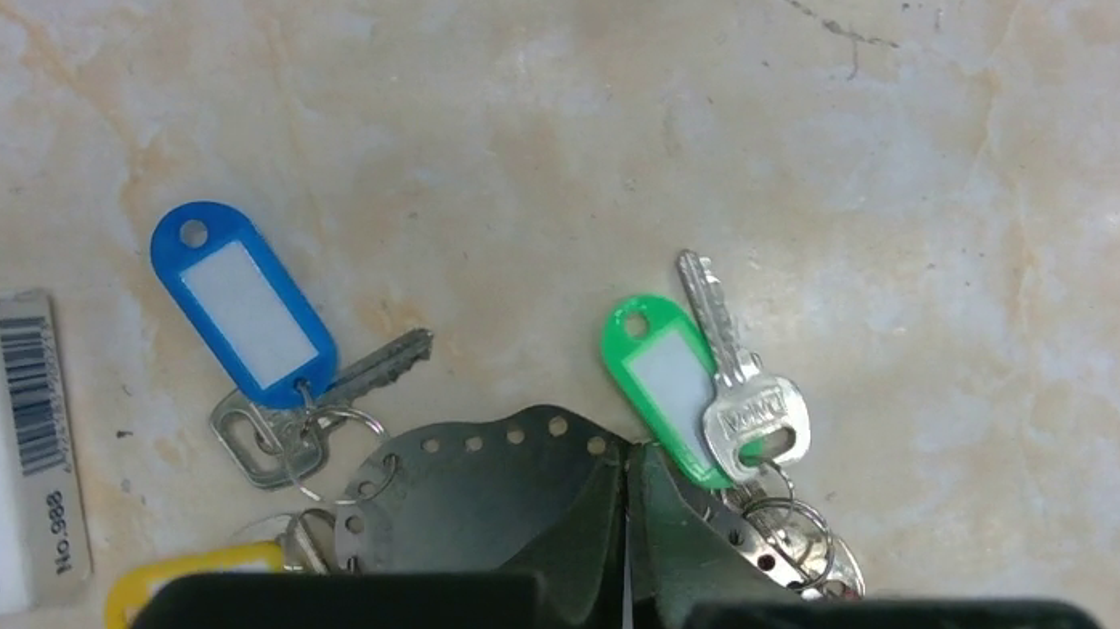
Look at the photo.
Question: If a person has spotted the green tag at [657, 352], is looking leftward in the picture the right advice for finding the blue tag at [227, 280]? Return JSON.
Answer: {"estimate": "yes"}

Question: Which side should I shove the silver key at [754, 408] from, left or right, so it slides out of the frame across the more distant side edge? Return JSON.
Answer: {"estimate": "right"}

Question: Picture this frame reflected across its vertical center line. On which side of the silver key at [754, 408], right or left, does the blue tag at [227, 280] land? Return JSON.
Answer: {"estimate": "right"}

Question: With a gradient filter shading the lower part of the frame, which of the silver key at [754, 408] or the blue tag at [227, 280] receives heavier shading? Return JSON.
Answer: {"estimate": "the silver key"}

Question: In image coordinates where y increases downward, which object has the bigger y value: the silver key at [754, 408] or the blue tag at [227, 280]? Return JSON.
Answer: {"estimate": "the silver key"}

